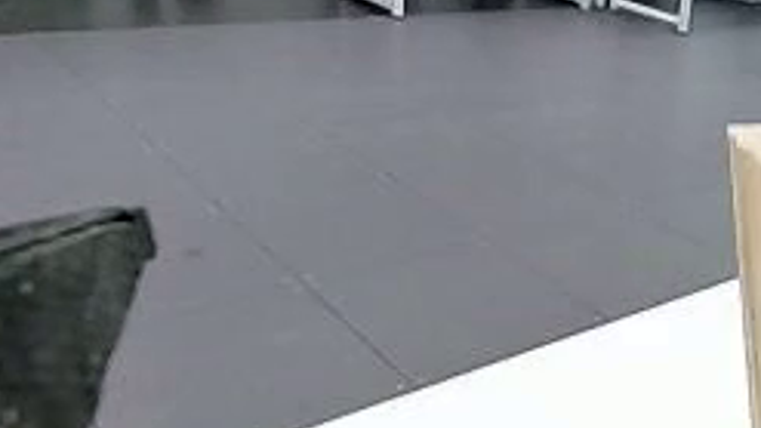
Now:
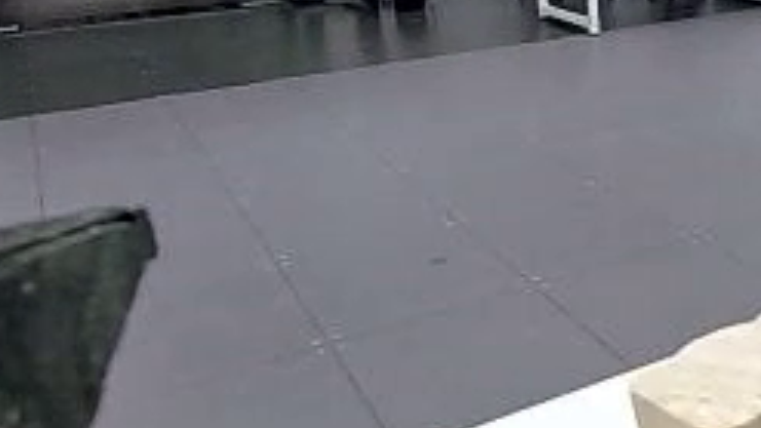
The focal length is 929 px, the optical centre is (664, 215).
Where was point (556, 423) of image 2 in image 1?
out of view
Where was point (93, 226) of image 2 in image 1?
on the gripper
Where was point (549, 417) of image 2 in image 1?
out of view
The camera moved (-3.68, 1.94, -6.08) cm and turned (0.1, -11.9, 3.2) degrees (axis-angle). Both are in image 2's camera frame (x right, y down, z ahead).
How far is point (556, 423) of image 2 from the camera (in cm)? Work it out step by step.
Match in image 1: out of view, so can't triangulate
Depth ≈ 54.1 cm
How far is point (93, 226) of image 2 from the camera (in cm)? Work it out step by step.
Match in image 1: it moves with the camera, so can't triangulate
Depth ≈ 8.8 cm
